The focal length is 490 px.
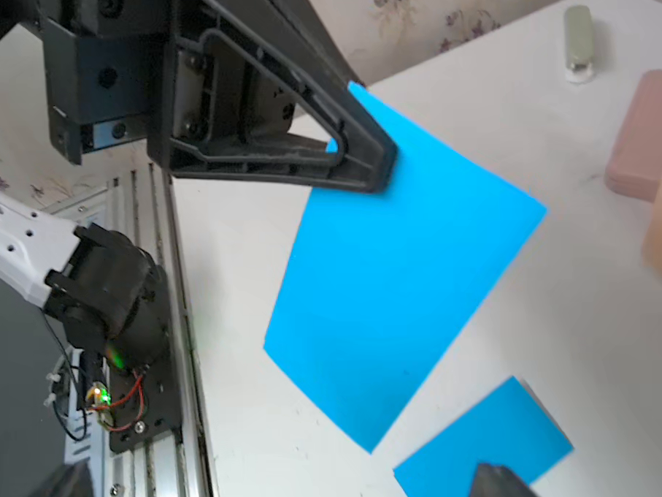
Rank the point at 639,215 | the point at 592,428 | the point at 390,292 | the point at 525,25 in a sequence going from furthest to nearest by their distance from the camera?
the point at 525,25
the point at 639,215
the point at 592,428
the point at 390,292

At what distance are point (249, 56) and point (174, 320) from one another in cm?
43.6

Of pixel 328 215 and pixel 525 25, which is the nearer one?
pixel 328 215

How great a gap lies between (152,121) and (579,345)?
39.9 cm

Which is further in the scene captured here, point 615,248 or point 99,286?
point 615,248

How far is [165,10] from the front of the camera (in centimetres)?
13.5

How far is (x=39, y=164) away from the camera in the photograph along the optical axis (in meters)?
0.669

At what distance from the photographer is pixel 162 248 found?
601 millimetres

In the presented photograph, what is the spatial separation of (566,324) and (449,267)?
1.157 ft

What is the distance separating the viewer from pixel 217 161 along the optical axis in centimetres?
15.5

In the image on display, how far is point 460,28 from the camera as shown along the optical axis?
0.783 meters

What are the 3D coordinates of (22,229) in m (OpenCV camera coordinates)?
(-0.258, -0.014, 0.379)

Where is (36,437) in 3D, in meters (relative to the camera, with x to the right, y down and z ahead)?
(-0.298, 0.177, 0.474)

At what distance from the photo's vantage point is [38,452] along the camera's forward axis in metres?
0.463

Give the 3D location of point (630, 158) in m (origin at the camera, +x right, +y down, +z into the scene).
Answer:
(0.285, -0.084, 0.511)

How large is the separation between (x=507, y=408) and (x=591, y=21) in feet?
1.559

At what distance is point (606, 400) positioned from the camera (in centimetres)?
40.9

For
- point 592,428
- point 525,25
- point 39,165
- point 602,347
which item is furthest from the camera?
point 525,25

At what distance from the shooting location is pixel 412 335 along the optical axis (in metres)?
0.156

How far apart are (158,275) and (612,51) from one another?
0.613m

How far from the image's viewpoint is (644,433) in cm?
39.2

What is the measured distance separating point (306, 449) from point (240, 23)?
364 mm
